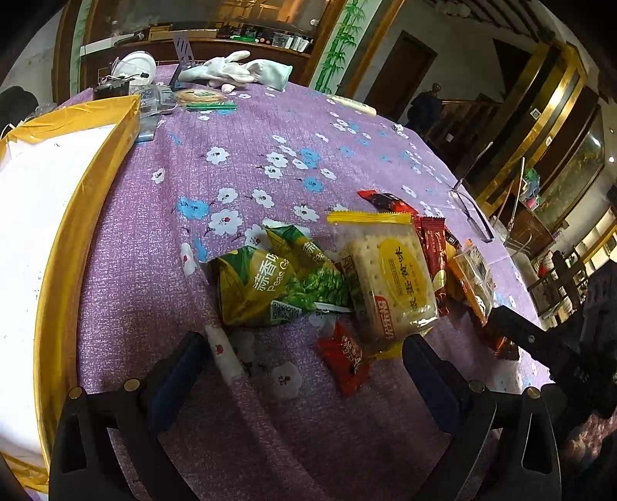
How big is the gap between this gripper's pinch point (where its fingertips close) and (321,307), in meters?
0.01

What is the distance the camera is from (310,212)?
7.82 inches

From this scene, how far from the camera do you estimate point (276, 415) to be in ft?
0.32

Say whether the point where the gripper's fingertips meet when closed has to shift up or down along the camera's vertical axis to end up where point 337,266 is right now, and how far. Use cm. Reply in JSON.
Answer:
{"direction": "up", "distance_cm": 3.5}

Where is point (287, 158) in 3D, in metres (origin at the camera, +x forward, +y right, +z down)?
(0.239, -0.019, -0.117)

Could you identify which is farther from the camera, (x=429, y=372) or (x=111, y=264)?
(x=111, y=264)

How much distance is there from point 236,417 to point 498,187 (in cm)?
237.8

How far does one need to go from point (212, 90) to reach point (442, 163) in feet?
1.83

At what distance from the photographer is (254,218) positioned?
0.17 m

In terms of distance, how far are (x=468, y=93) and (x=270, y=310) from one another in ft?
13.57

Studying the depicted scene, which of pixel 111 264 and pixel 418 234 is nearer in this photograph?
pixel 111 264

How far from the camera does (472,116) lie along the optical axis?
7.063 feet

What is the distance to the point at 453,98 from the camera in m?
2.31

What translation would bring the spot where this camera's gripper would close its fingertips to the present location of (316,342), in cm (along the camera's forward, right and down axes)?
(0.1, 0.7, 1.0)

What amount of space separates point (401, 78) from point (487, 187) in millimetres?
3266

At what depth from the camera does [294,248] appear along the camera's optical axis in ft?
0.43

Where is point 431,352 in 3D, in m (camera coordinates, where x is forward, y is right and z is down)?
(0.086, 0.054, 0.037)

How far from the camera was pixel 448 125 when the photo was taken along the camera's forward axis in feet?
8.08

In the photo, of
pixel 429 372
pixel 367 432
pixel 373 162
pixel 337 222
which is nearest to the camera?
pixel 429 372

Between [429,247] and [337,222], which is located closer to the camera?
[337,222]

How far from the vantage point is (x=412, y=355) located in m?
0.10

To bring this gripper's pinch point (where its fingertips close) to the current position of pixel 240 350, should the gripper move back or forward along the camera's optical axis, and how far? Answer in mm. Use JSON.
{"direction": "back", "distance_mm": 19}

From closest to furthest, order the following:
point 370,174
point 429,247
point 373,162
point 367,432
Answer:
1. point 367,432
2. point 429,247
3. point 370,174
4. point 373,162

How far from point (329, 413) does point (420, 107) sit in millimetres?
3416

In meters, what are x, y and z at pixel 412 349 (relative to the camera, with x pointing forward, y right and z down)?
(0.095, 0.049, 0.038)

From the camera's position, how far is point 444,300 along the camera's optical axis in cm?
17.5

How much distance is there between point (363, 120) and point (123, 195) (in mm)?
499
